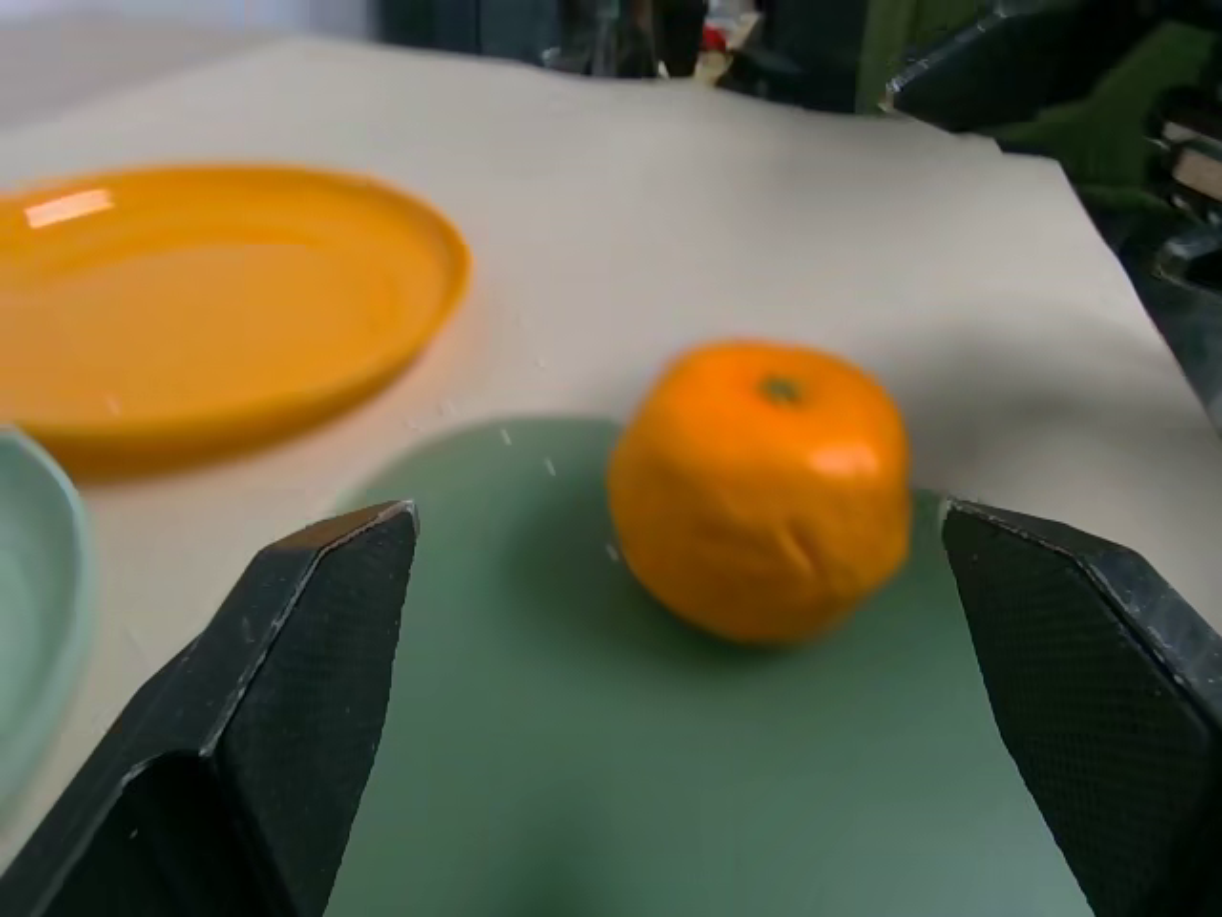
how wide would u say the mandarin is 6.5 centimeters
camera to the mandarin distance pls 15.0 centimeters
